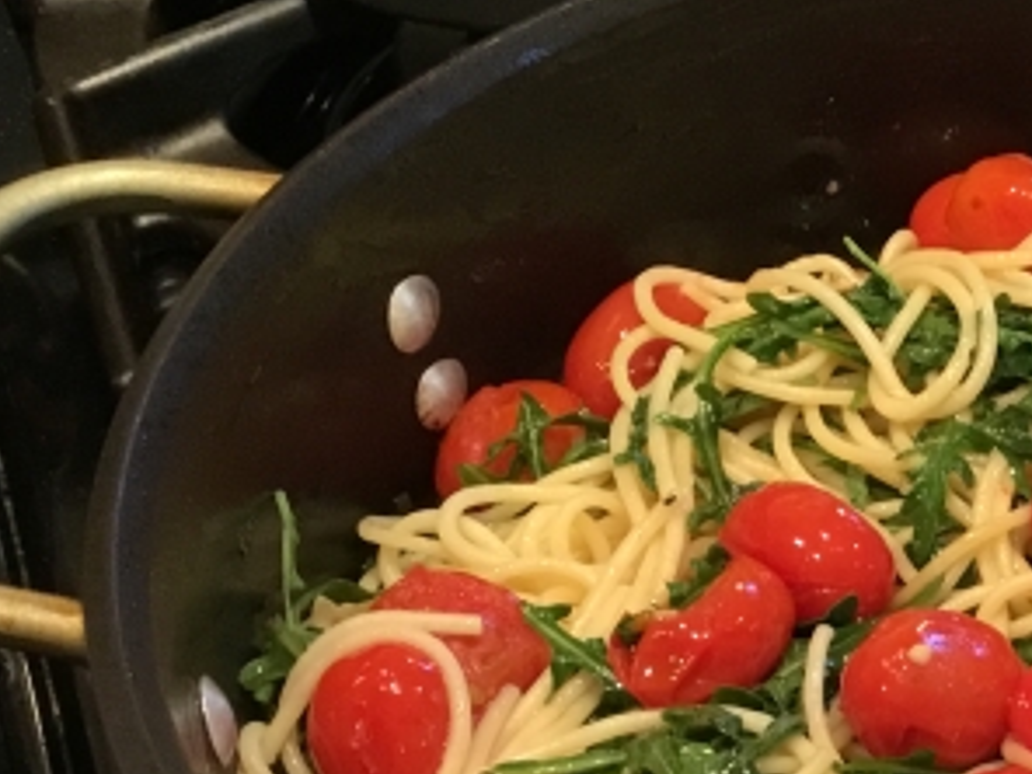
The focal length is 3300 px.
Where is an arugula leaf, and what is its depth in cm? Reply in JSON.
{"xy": [291, 611], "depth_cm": 50.3}
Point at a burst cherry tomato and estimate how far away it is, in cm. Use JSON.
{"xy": [409, 695], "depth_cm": 48.5}
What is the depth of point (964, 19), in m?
0.538
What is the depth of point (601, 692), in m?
0.502
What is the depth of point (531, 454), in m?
0.539
